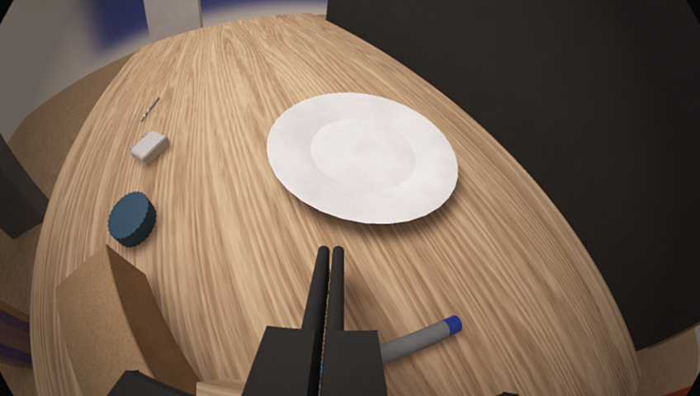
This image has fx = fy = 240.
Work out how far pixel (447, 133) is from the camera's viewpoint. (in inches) Roughly 11.3 inches
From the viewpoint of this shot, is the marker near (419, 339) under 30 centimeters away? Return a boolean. True
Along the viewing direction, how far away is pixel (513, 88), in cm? Roughly 30.0 centimeters
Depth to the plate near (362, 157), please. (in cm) Roughly 23.0 centimeters
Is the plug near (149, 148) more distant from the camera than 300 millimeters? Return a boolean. False
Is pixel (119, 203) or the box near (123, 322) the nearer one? The box near (123, 322)
